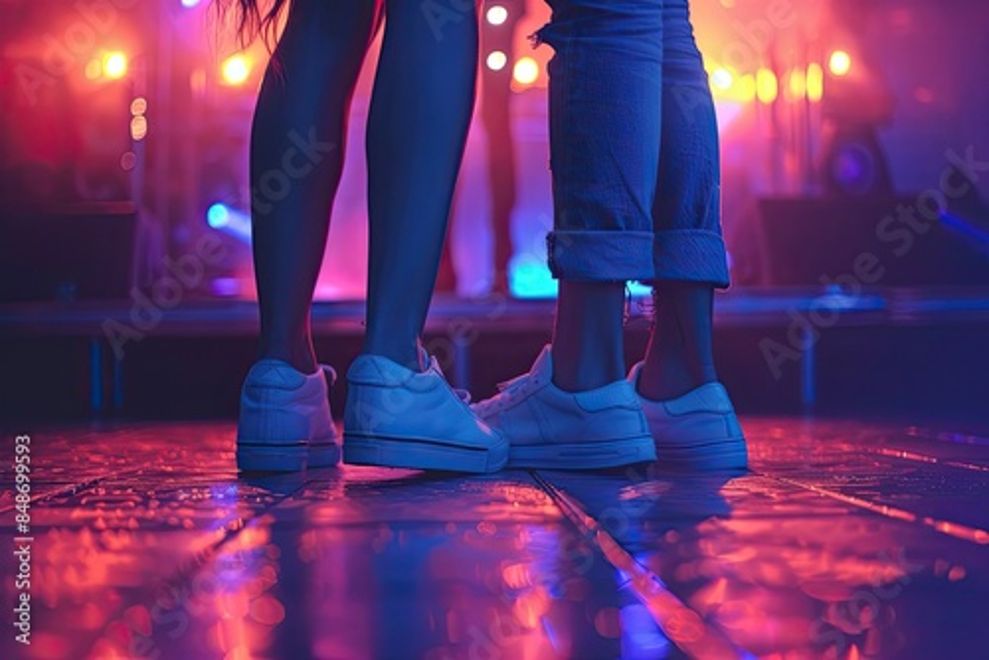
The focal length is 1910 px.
est. distance the sneaker sole at (420, 455) to the cuffed jeans hem at (600, 255) ... 0.3 metres
range the spot at pixel (592, 119) to the white sneaker at (568, 423) ... 0.4 metres
the spot at pixel (287, 242) camera depth ... 2.5 metres
camera range to the cuffed jeans hem at (600, 255) ... 2.4 metres
straight-line distance the spot at pixel (264, 172) to the spot at pixel (649, 80) ... 0.5 metres
